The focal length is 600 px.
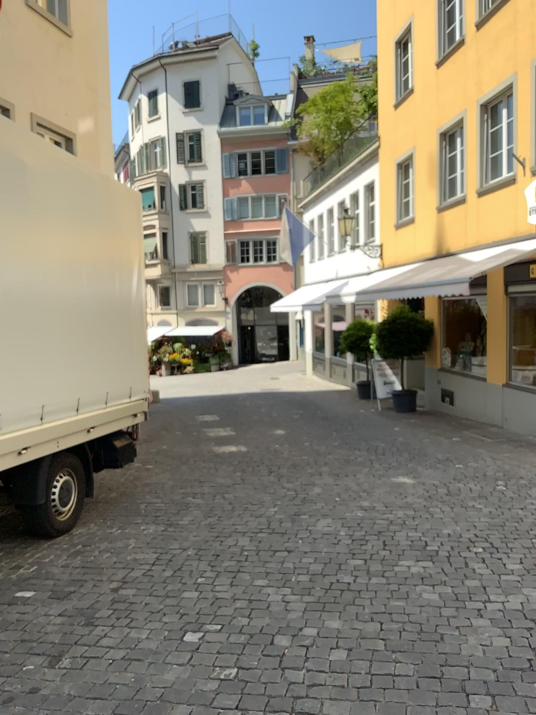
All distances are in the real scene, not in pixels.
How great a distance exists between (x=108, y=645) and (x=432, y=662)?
5.17 ft

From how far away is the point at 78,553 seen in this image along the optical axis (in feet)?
14.6

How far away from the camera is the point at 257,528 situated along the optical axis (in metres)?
4.84

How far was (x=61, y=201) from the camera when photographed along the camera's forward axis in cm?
489

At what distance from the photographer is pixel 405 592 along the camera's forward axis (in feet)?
11.4

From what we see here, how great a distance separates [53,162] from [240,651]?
12.6 feet

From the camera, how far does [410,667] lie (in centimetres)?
266

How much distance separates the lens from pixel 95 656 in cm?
292

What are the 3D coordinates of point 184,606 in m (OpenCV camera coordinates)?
(-0.48, 1.43, 3.42)

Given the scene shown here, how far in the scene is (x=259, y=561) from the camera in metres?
4.08

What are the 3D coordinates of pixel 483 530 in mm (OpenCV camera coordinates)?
(1629, 1335, 4578)

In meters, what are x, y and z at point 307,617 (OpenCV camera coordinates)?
(0.20, 1.39, 3.20)

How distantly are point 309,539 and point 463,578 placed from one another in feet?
4.00

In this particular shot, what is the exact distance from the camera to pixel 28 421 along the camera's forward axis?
434 centimetres

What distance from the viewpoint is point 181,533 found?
4.80m
